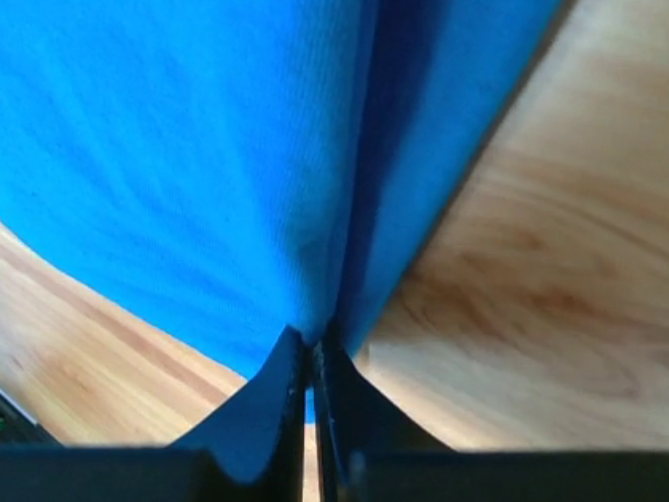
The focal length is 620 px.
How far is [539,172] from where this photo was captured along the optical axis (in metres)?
0.091

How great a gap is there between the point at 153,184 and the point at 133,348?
124mm

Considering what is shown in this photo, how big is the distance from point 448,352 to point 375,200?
38mm

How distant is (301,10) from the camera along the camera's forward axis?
0.296ft

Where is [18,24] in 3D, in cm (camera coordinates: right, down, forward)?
(-7.9, -5.7, 15.1)

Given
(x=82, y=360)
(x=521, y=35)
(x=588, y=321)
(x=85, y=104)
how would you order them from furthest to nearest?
(x=82, y=360)
(x=85, y=104)
(x=588, y=321)
(x=521, y=35)

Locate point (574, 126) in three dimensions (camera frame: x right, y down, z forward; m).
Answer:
(0.032, -0.017, 0.084)

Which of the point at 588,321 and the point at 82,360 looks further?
the point at 82,360

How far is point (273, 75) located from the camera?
101 mm

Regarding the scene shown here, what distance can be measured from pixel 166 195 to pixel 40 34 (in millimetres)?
50

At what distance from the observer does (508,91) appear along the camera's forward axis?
86 mm

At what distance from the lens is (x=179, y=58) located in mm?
119

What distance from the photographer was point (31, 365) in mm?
415

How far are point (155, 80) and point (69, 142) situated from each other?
53mm

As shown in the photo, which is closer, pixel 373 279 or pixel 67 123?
pixel 373 279

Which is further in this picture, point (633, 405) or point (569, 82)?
point (633, 405)

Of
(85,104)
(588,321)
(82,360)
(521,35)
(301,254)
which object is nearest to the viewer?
(521,35)

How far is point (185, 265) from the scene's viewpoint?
164mm

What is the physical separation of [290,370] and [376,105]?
0.158 feet

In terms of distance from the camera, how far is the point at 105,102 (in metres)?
0.145

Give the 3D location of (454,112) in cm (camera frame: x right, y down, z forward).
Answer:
(1.8, -2.0, 9.1)

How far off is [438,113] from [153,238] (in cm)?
9.9

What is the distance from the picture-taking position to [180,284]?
0.569 feet
